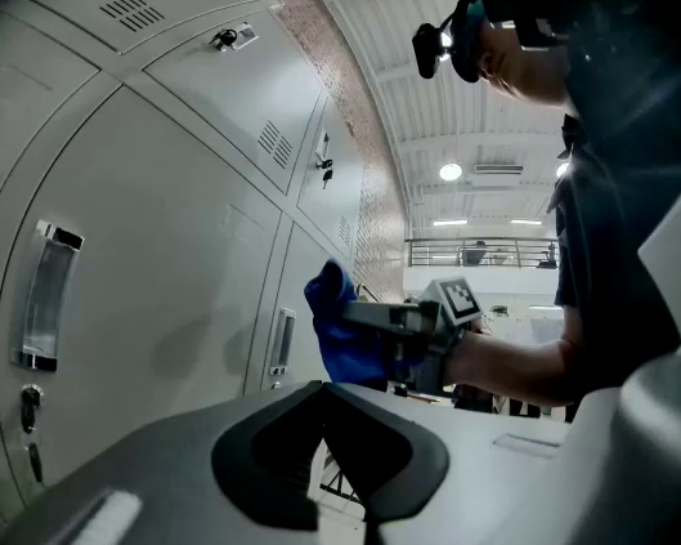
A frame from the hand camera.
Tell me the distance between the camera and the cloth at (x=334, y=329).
0.2 m
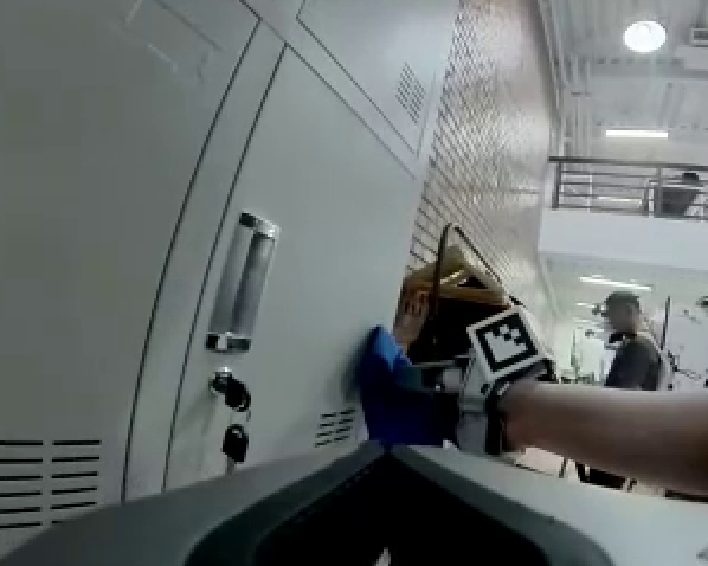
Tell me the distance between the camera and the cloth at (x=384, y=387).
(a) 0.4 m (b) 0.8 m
(a)
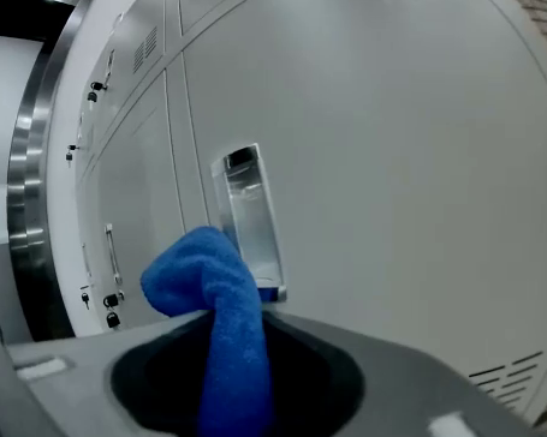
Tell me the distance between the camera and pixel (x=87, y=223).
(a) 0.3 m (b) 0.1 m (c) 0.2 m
(a)
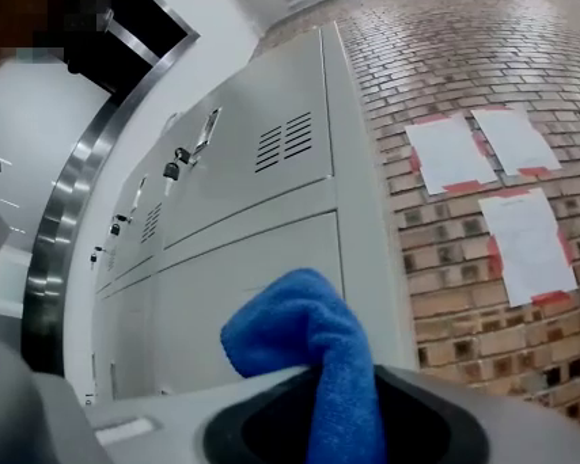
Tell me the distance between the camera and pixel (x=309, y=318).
0.1 m
